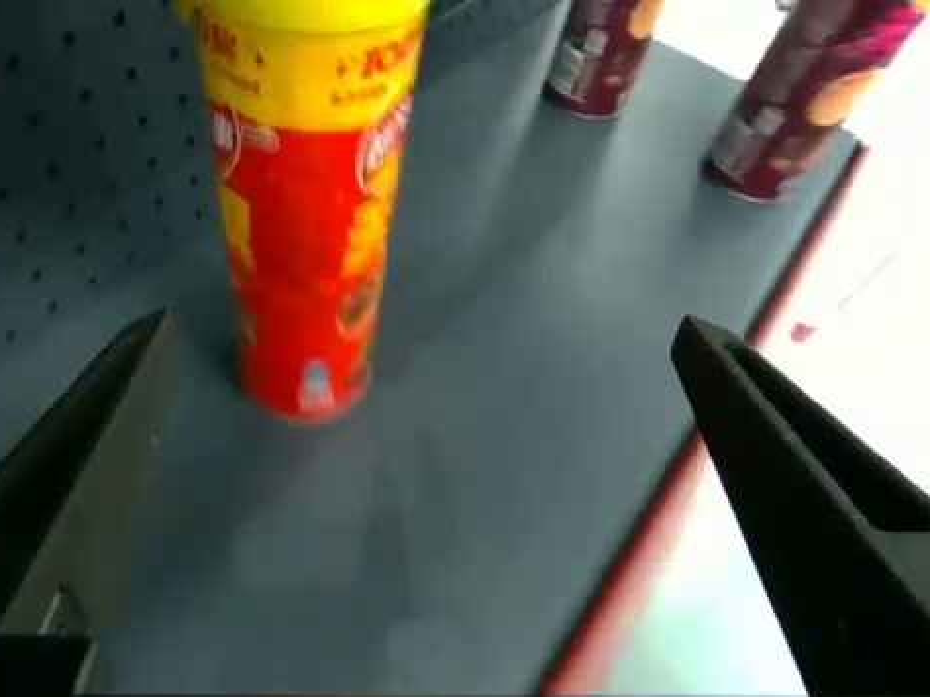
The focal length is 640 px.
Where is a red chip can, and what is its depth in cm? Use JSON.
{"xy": [607, 36], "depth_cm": 44.3}
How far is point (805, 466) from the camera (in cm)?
8.6
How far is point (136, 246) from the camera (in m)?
0.348
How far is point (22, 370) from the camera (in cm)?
32.1
